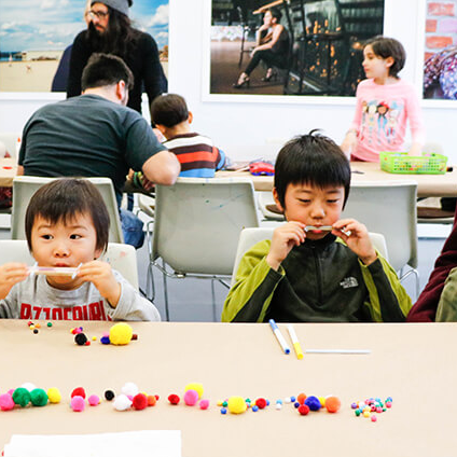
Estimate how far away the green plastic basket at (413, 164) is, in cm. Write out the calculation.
Opposite edges: (379, 162), (447, 164)
Real size ~ 34.5 cm
Size in pixels = sqrt((447 - 379)**2 + (164 - 162)**2) = 68 px
Focal length ~ 720 px
Depth = focal length * real size / size in pixels = 720 * 34.5 / 68 = 365.3 cm
